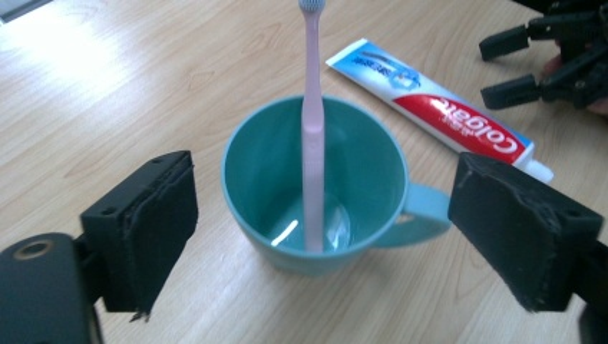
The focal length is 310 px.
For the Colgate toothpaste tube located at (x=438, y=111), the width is 3.7cm.
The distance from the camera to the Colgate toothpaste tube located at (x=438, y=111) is 26.0cm.
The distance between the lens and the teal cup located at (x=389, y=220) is 13.6cm.
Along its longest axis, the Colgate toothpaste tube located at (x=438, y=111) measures 21.3cm.
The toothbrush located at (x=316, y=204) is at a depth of 18.2cm.
